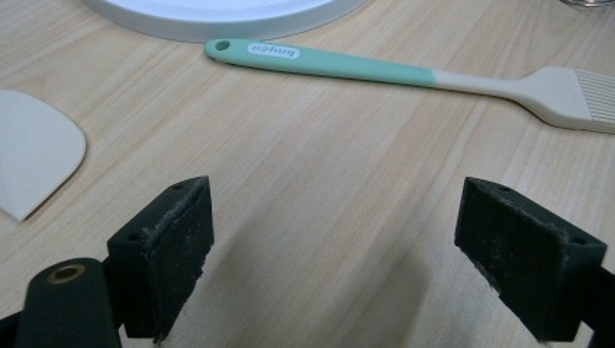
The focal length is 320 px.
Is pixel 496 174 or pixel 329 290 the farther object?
pixel 496 174

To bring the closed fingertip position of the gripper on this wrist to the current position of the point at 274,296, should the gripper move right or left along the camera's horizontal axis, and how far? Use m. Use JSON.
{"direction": "left", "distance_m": 0.021}

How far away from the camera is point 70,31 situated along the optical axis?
0.516 feet

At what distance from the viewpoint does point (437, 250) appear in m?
0.12

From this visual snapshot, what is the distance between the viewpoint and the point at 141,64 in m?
0.15

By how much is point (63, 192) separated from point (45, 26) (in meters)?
0.10

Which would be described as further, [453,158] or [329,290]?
[453,158]

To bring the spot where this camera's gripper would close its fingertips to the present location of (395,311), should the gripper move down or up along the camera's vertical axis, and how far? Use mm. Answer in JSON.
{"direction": "down", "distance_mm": 39}

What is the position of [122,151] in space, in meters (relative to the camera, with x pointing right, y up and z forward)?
(-0.076, 0.009, 0.128)

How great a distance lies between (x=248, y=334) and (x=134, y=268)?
0.05 metres

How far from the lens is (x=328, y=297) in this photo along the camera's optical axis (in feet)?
0.35

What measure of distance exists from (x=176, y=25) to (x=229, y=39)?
2.7 centimetres

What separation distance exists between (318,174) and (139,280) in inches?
3.10

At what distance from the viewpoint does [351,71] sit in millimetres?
146

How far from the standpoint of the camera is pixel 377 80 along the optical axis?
0.483 feet

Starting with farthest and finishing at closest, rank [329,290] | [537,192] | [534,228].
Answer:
[537,192], [329,290], [534,228]

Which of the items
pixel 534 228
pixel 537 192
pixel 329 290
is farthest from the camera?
pixel 537 192

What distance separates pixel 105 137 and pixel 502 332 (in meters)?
0.17

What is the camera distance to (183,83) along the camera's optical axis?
5.71 inches

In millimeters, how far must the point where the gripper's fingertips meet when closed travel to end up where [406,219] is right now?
31

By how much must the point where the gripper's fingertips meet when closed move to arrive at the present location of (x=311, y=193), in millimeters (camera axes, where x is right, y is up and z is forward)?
(-8, 0, 10)

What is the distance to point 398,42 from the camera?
0.534ft

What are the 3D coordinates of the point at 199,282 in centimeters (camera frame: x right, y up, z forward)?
(-3.7, -3.7, 10.7)

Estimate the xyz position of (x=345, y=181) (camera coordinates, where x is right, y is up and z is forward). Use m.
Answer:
(0.015, -0.003, 0.126)

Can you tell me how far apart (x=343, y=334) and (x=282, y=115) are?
0.09 m

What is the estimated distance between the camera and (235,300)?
0.10 metres

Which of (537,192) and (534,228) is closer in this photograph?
(534,228)
